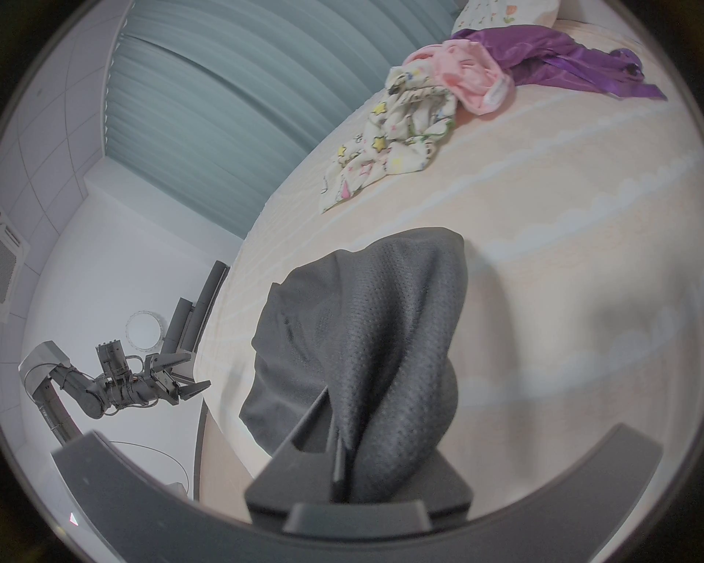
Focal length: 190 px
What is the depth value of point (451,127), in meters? 0.179 m.
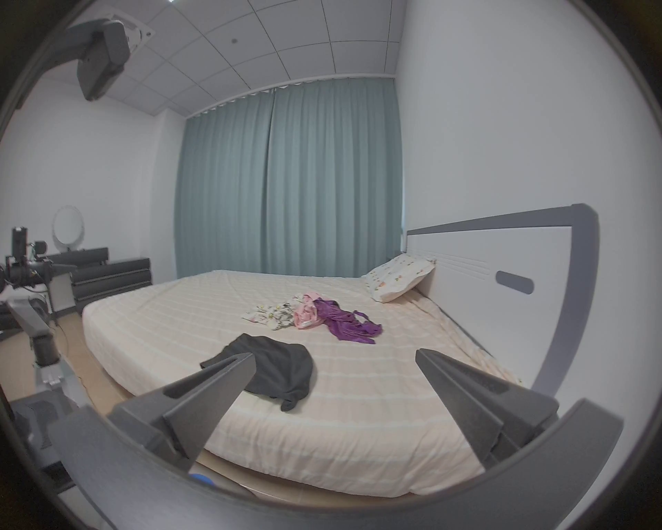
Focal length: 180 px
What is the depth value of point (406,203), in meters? 1.658 m.
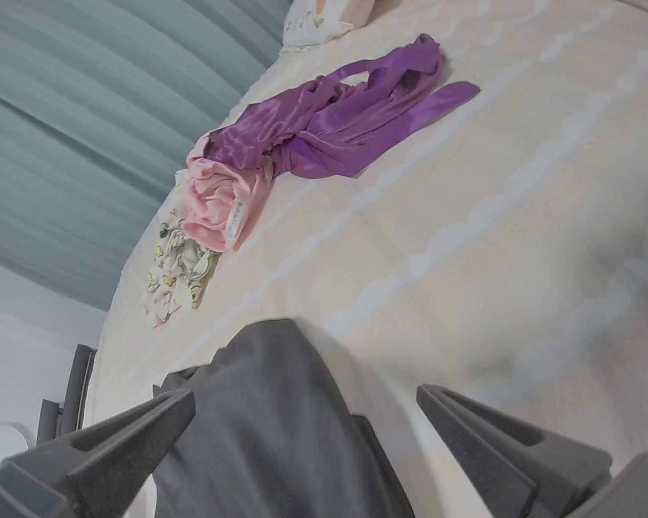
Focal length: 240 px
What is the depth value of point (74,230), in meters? 1.372 m.
